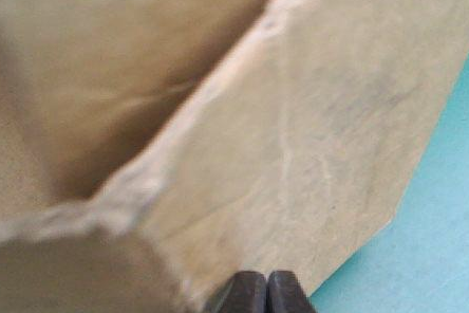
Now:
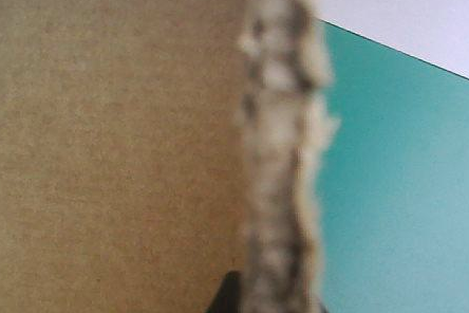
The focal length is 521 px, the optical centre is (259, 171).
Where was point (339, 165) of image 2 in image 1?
out of view
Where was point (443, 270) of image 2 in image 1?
out of view
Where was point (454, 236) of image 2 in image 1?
out of view
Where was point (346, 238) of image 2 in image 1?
out of view
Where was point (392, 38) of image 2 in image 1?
out of view
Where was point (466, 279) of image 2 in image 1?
out of view
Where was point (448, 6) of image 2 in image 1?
out of view
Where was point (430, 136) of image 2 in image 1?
out of view
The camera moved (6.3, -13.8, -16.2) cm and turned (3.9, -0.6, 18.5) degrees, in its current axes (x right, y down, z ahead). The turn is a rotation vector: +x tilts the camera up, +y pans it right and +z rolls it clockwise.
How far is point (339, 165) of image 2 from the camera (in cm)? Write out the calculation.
Match in image 1: out of view, so can't triangulate
Depth by eye ≈ 53.5 cm
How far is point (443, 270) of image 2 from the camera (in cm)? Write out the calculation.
Match in image 1: out of view, so can't triangulate
Depth by eye ≈ 46.4 cm
